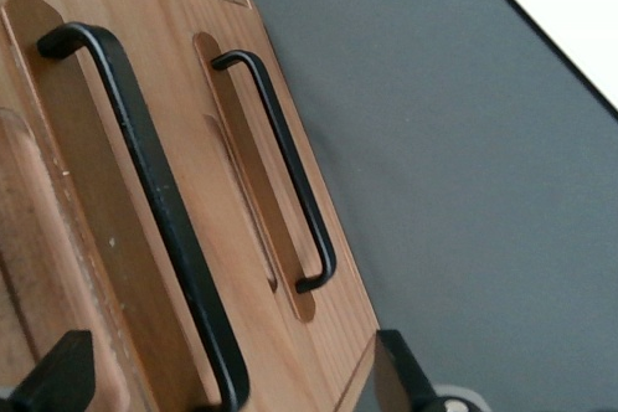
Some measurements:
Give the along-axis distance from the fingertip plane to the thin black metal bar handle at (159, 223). Around 3.5cm
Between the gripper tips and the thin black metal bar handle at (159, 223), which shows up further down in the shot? The gripper tips
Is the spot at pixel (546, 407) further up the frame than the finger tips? No
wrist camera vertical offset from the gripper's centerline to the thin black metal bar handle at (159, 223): Up 3.0cm
